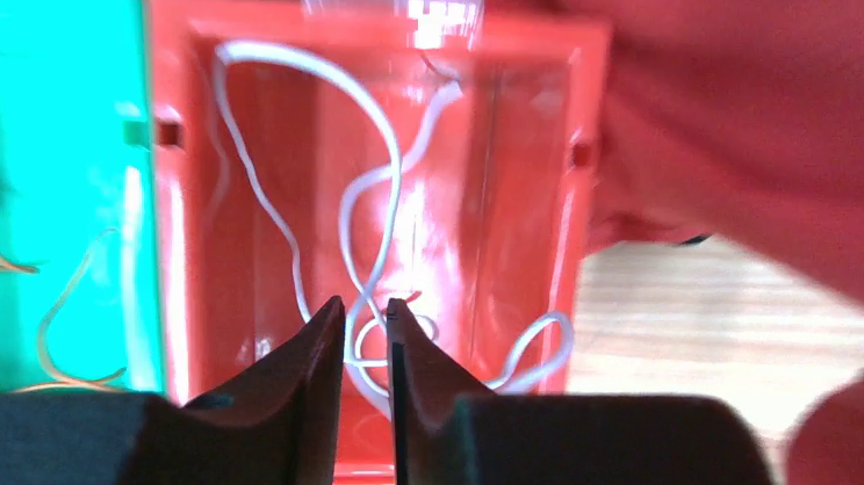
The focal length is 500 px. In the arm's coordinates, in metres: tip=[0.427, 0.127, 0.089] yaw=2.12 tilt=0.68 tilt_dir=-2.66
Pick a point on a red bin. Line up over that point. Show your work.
Red bin: at (249, 28)
Going straight down, the gripper lands at: (365, 259)
Error right in the picture ≈ -0.029 m
Error up in the picture ≈ 0.077 m
Picture right, in the arm's axes = (cos(yaw), sin(yaw)) = (cos(2.12), sin(2.12)) = (-0.522, 0.853)
Picture up, in the arm's axes = (-sin(yaw), cos(yaw)) = (-0.853, -0.522)
Move = error right * picture right + error up * picture up = -0.029 * (-0.522, 0.853) + 0.077 * (-0.853, -0.522) = (-0.051, -0.065) m
Goal = tip + move = (0.427, 0.127) + (-0.051, -0.065) = (0.376, 0.062) m
Distance to move = sqrt((-0.051)^2 + (-0.065)^2) = 0.083 m
Lined up before moving (within 0.02 m)? 0.083 >= 0.02, so no
